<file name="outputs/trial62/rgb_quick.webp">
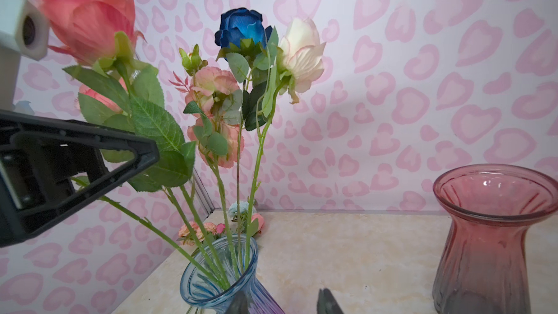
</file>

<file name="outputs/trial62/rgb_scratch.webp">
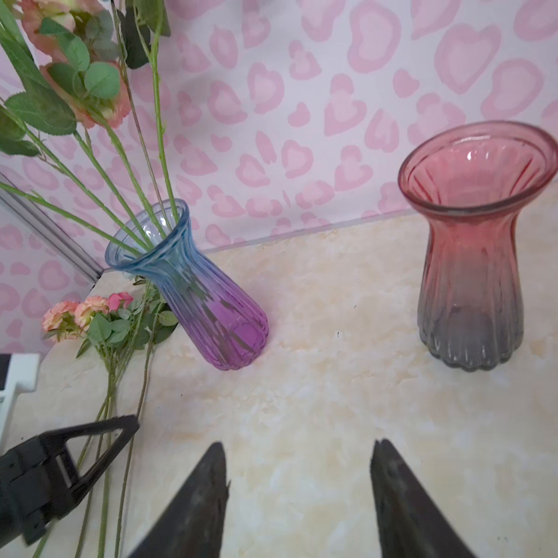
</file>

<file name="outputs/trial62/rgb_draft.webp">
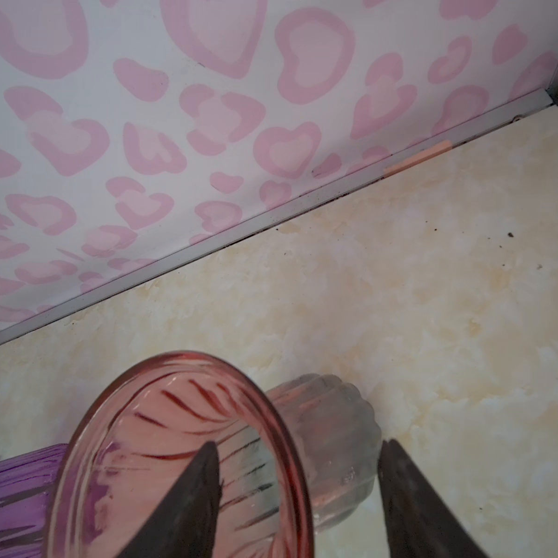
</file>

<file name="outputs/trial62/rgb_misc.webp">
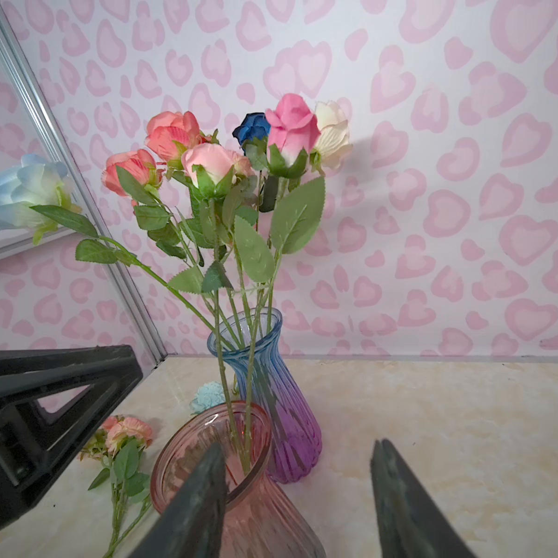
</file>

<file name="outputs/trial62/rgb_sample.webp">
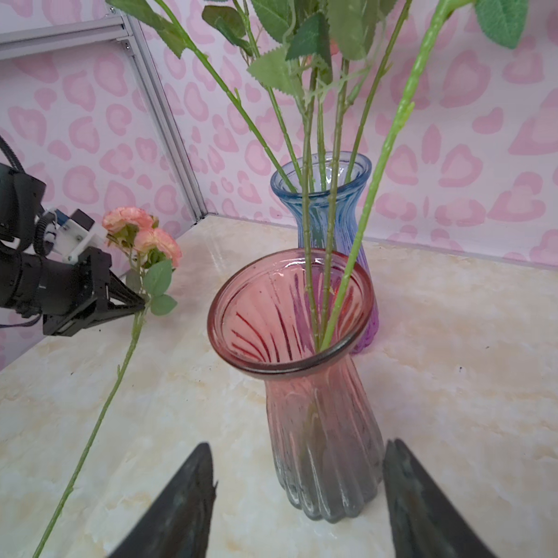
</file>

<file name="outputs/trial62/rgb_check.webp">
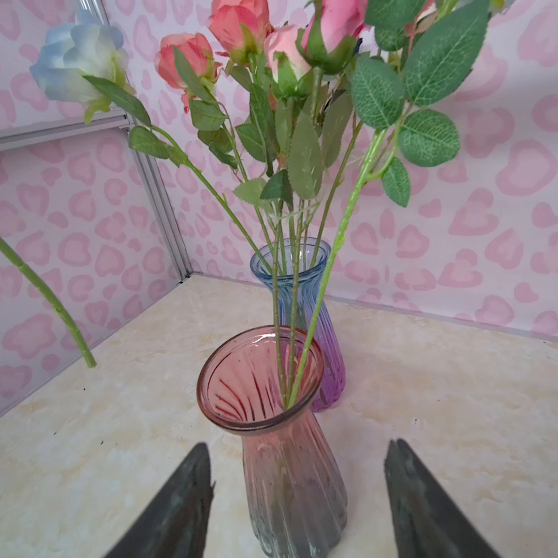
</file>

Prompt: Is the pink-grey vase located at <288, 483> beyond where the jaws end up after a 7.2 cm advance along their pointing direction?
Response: Yes.

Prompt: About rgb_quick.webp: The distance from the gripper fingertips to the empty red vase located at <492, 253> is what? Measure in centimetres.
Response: About 26.5 cm.

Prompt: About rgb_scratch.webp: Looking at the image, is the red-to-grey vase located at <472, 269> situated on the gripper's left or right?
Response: Right.

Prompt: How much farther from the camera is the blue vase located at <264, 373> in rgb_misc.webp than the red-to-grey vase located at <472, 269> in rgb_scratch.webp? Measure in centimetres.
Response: 14.9 cm.

